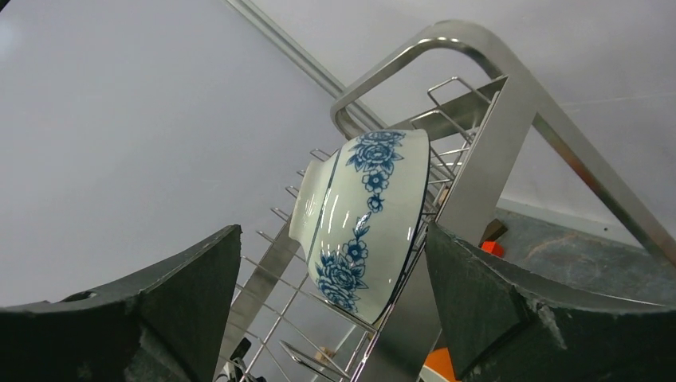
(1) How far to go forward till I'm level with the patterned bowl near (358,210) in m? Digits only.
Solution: 0.008
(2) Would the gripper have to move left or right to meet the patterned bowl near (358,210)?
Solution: right
